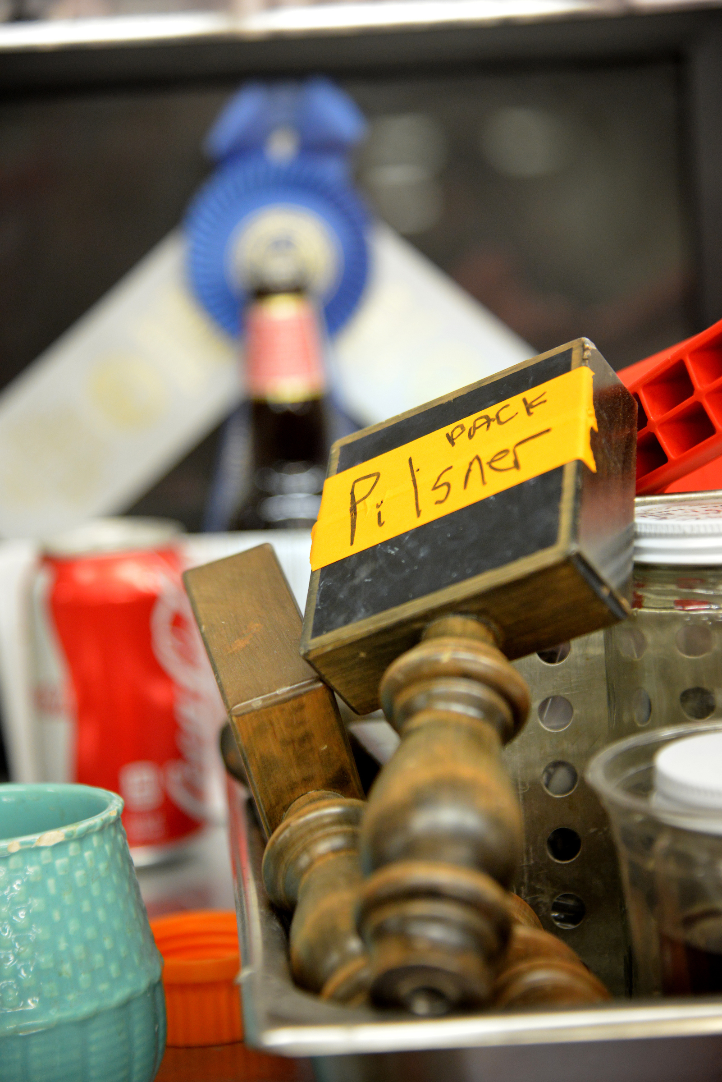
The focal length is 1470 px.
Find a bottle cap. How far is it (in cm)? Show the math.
Location: (200, 977)
Endpoints: (194, 912), (207, 1044)
Span in the image = sqrt((207 - 194)^2 + (1044 - 912)^2) = 133 px
Actual span ≈ 3.9 cm
Depth = focal length * actual span / span in the image = 1470 * 3.9 / 133 = 43.1 cm
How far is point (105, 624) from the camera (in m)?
0.63
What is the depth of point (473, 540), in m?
0.34
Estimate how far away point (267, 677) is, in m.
0.38
